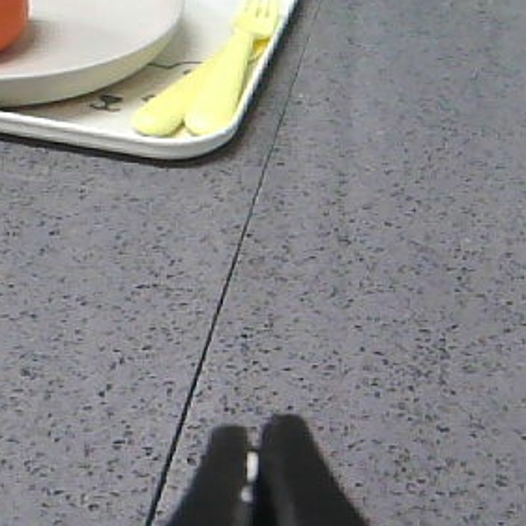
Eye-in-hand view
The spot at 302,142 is 0 mm above the counter.
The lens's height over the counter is 227 mm.
